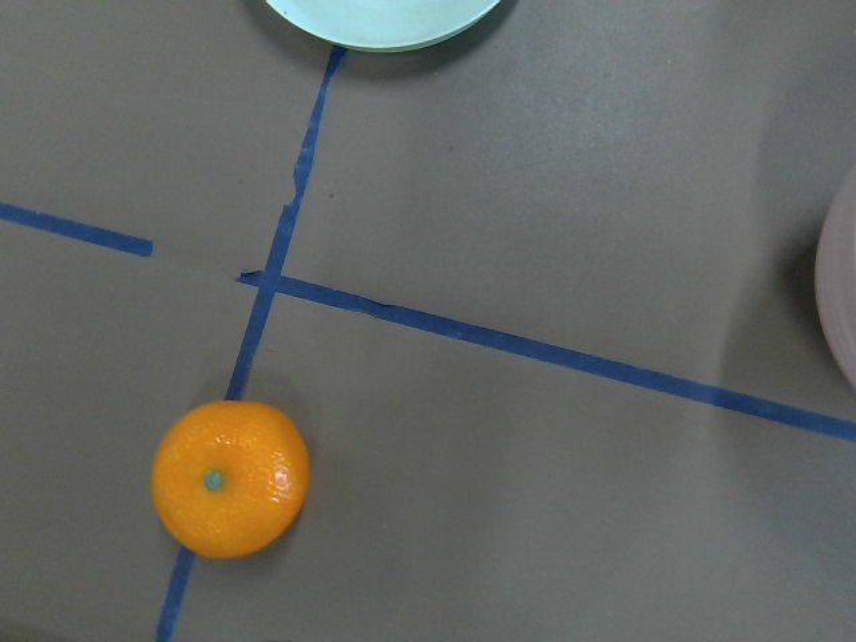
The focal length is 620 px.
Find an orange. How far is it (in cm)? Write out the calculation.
Location: (230, 471)
Edge pixels: (151, 479), (308, 479)
Apparent span = 308 - 151 = 157 px
True span ≈ 7.3 cm
Depth = focal length · true span / apparent span = 620 · 7.3 / 157 = 28.8 cm
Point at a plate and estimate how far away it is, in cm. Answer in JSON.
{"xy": [367, 26], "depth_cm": 36.1}
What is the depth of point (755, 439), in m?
0.33
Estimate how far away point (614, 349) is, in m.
0.34
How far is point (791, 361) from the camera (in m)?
0.33
